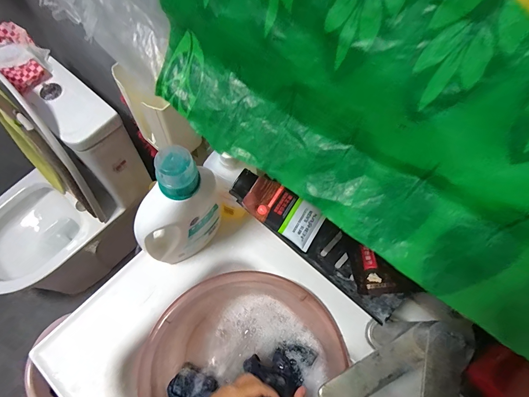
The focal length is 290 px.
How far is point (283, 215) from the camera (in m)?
0.39
